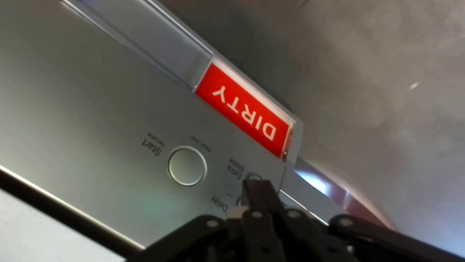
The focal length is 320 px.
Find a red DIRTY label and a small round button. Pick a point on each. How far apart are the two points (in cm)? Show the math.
Red DIRTY label: pixel (221, 92), depth ≈ 21.4 cm
Small round button: pixel (186, 162), depth ≈ 17.4 cm
Gap across the image ≈ 5.1 cm
Depth gap = 21.4 - 17.4 = 4.0 cm
Straight-line distance = sqrt(gap across the image^2 + depth gap^2) = sqrt(5.1^2 + 4.0^2) = 6.5 cm
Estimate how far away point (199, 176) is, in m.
0.17
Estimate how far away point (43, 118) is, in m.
0.15
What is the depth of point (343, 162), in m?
1.04
